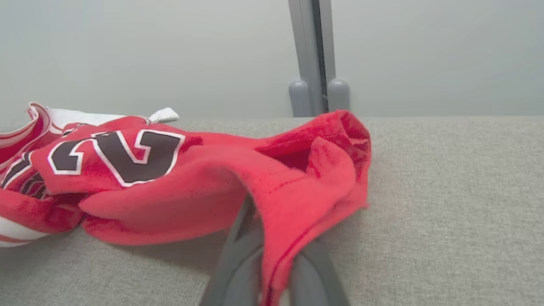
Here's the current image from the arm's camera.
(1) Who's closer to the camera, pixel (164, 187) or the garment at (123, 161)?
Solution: Pretty sure it's pixel (164, 187).
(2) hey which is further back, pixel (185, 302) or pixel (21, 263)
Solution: The farther one is pixel (21, 263).
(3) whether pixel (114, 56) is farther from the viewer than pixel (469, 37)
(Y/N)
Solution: Y.
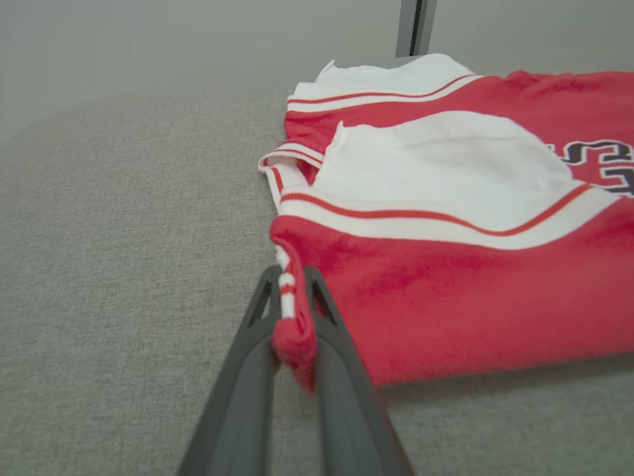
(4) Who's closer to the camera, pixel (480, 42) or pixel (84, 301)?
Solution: Pretty sure it's pixel (84, 301).
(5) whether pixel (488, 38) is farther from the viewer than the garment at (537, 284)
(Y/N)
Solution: Y.
